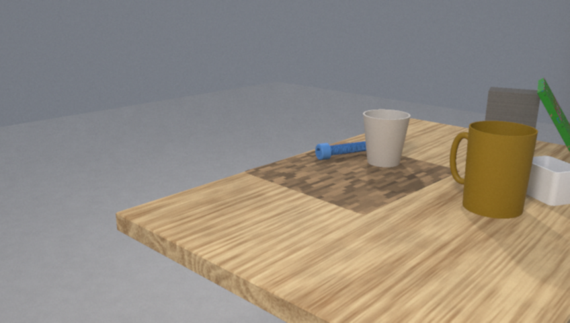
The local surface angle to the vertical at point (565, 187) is 0°.
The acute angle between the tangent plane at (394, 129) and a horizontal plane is 82°.
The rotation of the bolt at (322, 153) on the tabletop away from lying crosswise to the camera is 25°.
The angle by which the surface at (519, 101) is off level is 90°.
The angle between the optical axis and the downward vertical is 72°.
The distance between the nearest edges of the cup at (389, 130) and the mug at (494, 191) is 14 centimeters.
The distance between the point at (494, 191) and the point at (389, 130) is 24 centimeters.
